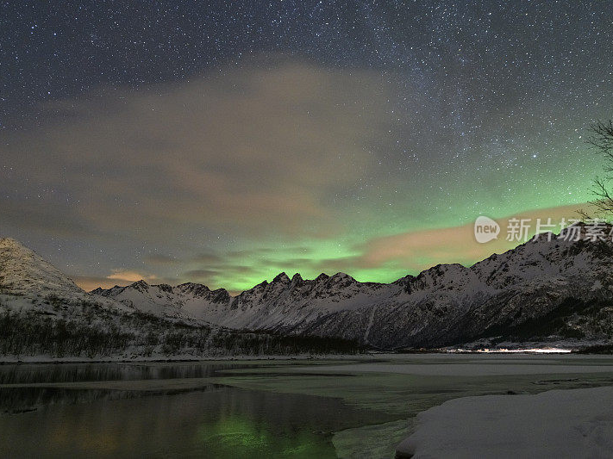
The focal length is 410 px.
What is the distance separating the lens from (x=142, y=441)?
2004 centimetres

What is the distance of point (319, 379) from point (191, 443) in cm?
4605

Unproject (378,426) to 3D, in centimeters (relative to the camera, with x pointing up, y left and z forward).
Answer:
(-1112, -409, 2305)

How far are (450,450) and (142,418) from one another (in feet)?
65.7

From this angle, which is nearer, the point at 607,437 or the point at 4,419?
the point at 607,437

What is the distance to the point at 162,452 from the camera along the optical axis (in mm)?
17691

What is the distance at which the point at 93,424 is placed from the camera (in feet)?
81.5

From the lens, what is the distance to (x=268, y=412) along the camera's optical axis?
29.5m

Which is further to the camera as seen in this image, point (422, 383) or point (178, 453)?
point (422, 383)

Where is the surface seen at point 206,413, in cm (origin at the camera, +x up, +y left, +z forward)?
(-1263, 681, 2843)

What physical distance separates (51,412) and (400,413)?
24442 millimetres

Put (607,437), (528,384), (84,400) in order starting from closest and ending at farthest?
(607,437) < (84,400) < (528,384)

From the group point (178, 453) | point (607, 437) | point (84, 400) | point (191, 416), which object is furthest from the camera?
point (84, 400)

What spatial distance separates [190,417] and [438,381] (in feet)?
125

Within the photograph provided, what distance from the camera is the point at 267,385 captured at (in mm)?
52385

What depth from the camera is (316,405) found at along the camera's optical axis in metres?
33.1

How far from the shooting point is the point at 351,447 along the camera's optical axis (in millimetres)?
18296

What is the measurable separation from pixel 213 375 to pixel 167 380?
15.4 meters

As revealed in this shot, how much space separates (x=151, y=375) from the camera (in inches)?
3093

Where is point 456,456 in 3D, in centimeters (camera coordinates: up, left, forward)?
(-747, -493, 1335)

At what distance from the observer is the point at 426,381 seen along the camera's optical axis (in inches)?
2221

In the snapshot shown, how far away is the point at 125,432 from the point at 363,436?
12.5 m

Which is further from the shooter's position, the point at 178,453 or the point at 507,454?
the point at 178,453
